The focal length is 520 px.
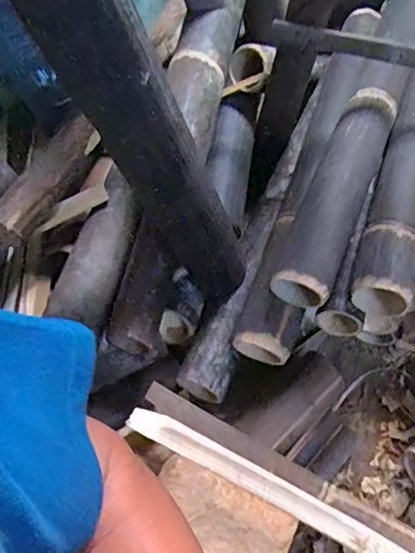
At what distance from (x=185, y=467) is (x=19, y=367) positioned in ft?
1.174

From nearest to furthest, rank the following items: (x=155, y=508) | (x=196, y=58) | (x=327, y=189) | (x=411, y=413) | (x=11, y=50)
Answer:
(x=155, y=508) < (x=11, y=50) < (x=196, y=58) < (x=327, y=189) < (x=411, y=413)

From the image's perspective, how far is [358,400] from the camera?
0.718m

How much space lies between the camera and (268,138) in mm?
768

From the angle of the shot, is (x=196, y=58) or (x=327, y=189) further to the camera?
(x=327, y=189)

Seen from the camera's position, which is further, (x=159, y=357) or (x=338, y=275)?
(x=159, y=357)

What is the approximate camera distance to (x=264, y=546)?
0.562 meters

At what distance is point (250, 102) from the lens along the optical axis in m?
0.779

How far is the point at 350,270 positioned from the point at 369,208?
0.093m

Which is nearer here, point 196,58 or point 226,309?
point 196,58

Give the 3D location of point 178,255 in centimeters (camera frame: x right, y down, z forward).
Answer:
(-3.7, -2.7, 67.8)

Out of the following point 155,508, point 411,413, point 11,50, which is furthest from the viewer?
point 411,413

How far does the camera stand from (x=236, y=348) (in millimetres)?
647

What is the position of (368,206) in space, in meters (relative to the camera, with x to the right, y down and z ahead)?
(0.200, -0.087, 0.642)

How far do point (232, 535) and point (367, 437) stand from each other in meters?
0.244

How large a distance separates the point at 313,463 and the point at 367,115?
45.3 centimetres

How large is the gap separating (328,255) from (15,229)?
384 mm

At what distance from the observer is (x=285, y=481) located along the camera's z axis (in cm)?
60.3

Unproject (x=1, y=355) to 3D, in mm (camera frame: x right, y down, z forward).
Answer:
(-92, 35, 237)

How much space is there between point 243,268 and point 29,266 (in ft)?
0.930

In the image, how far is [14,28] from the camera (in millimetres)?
431

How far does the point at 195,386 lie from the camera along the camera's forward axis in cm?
63.9

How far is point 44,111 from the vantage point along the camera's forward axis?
0.596 meters
